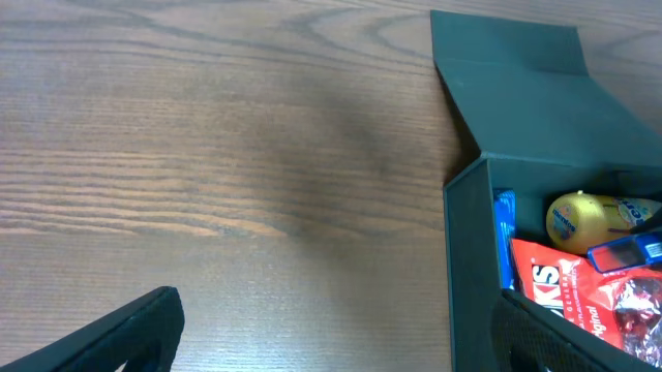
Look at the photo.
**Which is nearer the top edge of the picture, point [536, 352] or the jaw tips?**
The jaw tips are nearer the top of the picture than point [536, 352].

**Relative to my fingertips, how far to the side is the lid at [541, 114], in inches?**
For the lid at [541, 114]: 8.2 inches right.

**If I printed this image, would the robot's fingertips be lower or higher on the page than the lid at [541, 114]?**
The robot's fingertips are lower in the image.

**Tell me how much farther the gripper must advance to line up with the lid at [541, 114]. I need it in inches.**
10.3 inches more.

